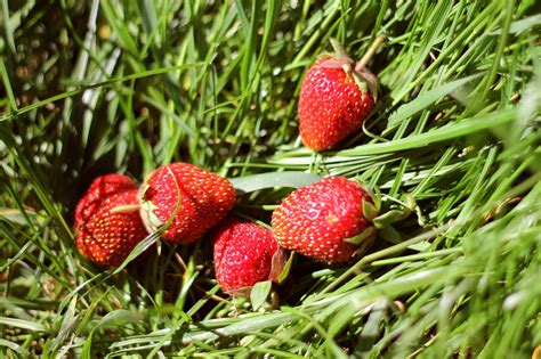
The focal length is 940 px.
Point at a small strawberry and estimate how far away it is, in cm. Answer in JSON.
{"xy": [334, 99], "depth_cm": 31.8}
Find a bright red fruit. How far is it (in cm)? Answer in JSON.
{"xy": [322, 219], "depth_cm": 30.7}
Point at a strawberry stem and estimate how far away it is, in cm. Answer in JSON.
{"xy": [369, 54], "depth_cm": 32.0}
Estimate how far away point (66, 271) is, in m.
0.351
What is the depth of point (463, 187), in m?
0.309
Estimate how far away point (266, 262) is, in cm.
32.3
